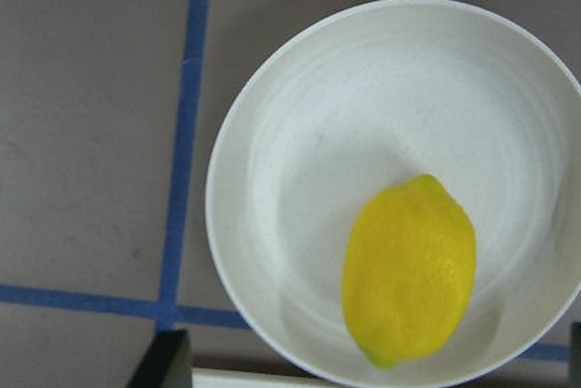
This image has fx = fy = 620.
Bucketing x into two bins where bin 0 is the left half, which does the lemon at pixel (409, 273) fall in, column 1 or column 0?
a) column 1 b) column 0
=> a)
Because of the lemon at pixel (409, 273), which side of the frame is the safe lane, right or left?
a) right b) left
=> b)
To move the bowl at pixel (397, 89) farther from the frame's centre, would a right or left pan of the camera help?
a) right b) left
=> b)
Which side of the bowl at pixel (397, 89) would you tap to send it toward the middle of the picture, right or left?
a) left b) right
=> b)
